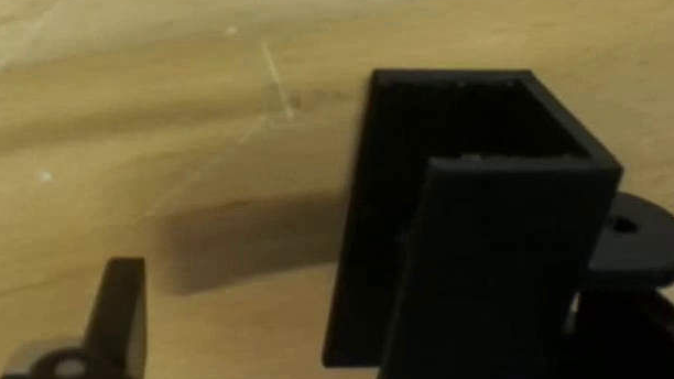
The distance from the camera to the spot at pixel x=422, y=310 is 134 millimetres.
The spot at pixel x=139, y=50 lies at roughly 138 millimetres from the camera.
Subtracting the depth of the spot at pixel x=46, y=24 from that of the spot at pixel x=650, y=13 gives 25 millimetres.
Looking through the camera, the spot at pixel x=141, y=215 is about 157 millimetres away.
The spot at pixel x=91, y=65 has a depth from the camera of 137 millimetres.
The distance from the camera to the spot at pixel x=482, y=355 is 140 millimetres.
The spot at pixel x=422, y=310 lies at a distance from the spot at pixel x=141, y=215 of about 59 millimetres.
